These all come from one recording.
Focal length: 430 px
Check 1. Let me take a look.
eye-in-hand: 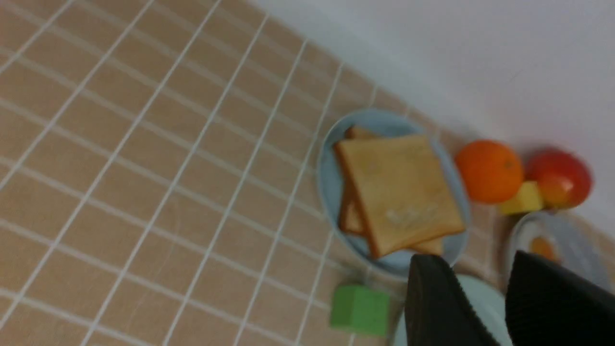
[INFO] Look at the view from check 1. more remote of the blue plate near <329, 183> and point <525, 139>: point <525, 139>
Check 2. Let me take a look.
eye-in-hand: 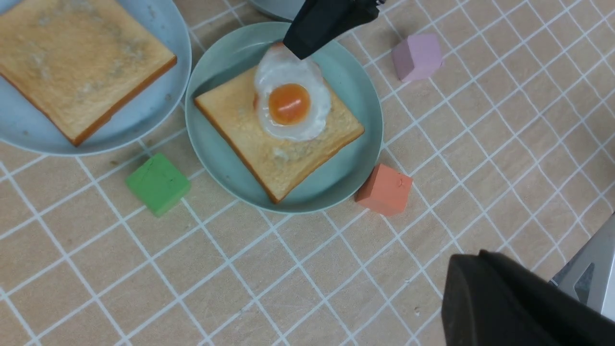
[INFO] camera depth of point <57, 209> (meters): 0.349
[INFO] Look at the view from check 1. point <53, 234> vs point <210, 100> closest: point <53, 234>
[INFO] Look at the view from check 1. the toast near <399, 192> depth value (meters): 0.477
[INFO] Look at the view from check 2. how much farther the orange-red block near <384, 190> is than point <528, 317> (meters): 0.306
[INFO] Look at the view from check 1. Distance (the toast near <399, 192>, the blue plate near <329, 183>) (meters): 0.081
